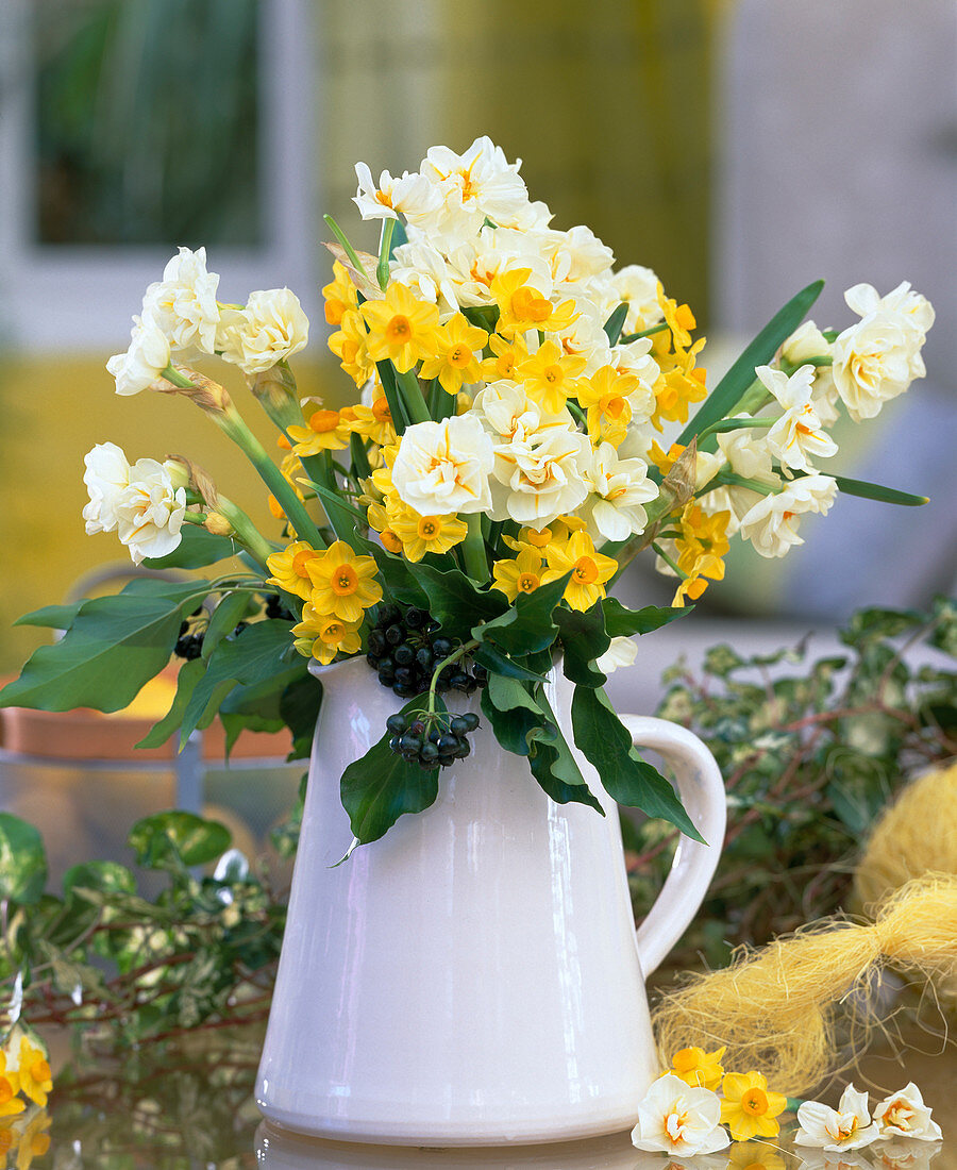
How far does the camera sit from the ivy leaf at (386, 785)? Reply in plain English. The ivy leaf at (386, 785) sits 0.801m from the camera.
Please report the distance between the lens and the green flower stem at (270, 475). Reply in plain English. The estimated depth of the green flower stem at (270, 475) from the camera is 0.832m.
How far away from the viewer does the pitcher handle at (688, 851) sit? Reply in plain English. From the lens, the pitcher handle at (688, 851) is about 0.887m away.
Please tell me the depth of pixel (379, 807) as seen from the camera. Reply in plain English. From the viewpoint of this photo, pixel (379, 807) is 0.798m away.
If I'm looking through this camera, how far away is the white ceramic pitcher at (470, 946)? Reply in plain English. The camera is separated from the white ceramic pitcher at (470, 946) by 0.803m.
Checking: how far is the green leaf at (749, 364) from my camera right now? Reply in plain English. The distance from the camera to the green leaf at (749, 364) comes out to 0.856m.
